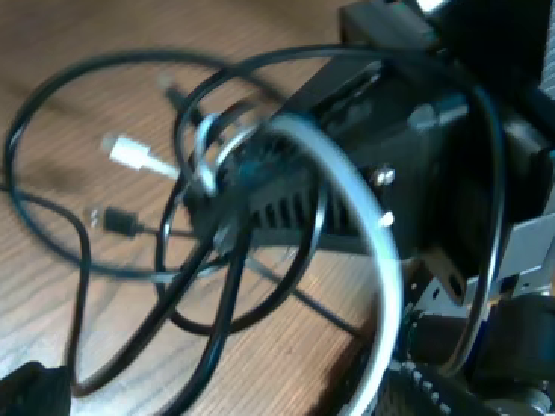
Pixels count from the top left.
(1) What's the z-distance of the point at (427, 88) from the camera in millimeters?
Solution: 142 mm.
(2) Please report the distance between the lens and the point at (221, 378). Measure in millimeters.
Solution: 352 mm.
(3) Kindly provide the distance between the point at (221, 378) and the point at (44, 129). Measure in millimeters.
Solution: 210 mm.
